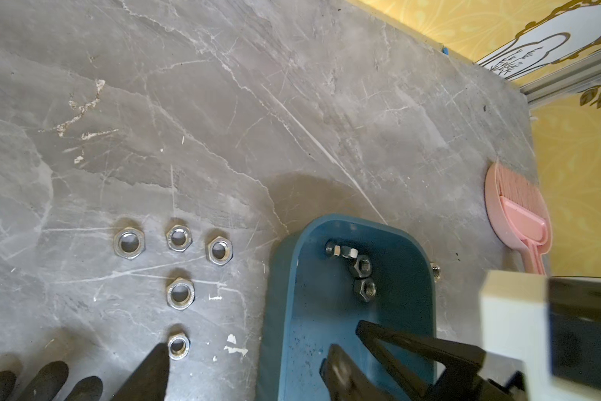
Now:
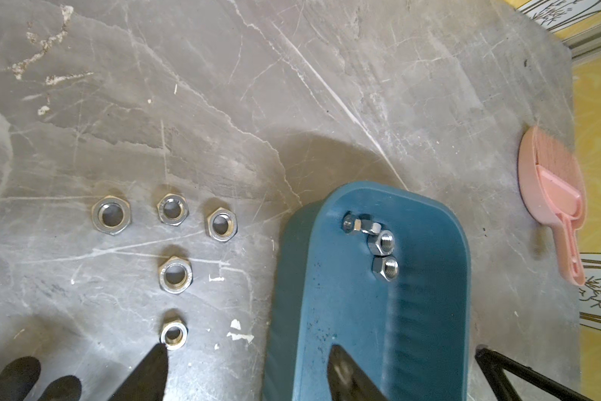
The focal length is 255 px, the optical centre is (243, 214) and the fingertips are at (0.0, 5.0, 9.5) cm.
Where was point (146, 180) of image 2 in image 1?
[157, 213]
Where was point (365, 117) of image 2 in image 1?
[343, 158]
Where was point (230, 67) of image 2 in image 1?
[228, 121]
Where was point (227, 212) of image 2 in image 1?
[224, 240]
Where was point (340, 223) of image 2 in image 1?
[322, 249]
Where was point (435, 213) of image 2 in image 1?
[402, 240]
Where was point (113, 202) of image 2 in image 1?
[131, 232]
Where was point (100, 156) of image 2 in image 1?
[121, 194]
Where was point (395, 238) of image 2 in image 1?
[371, 262]
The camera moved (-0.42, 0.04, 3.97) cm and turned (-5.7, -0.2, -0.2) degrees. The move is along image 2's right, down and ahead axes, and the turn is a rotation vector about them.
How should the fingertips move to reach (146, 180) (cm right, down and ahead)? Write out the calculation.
Same point in image 1: (157, 213)
Lens distortion: small
Corrected for the turn = (157, 213) rotated by (5.7, 0.2, 0.2) degrees = (158, 187)
Parallax in x = 158 - 146 = 12 px
Pixels from centre = 158 - 243 = -85 px
Depth = (focal length * move right - pixels from centre * move ahead) / parallax = (255 * (-0.42) - (-85) * 3.97) / 12 = (-107.1 - (-337.45)) / 12 = 230.35 / 12 = 19.2 cm
Right of the camera ~ -7.3 cm
Down from the camera ~ -2.4 cm
From the fingertips = (right, down, depth) - fingertips = (-7.3, -2.4, 19.2) - (0.0, 5.0, 9.5) = (-7.3, -7.4, 9.7) cm
Between the fingers? no
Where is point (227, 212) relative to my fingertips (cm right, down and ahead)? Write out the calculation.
Same point in image 1: (224, 240)
Lens distortion: small
Corrected for the turn = (224, 240) rotated by (5.7, 0.2, 0.2) degrees = (225, 214)
Parallax in x = 225 - 227 = -2 px, too small to triangulate
Depth ~ 20.1 cm
Right of the camera = (x - centre x) * depth / focal length = (227 - 243) * 20.1 / 255 = -1.3 cm
Down from the camera = (y - centre y) * depth / focal length = (212 - 214) * 20.1 / 255 = -0.2 cm
From the fingertips = (right, down, depth) - fingertips = (-1.3, -0.2, 20.1) - (0.0, 5.0, 9.5) = (-1.3, -5.2, 10.6) cm
Between the fingers? no
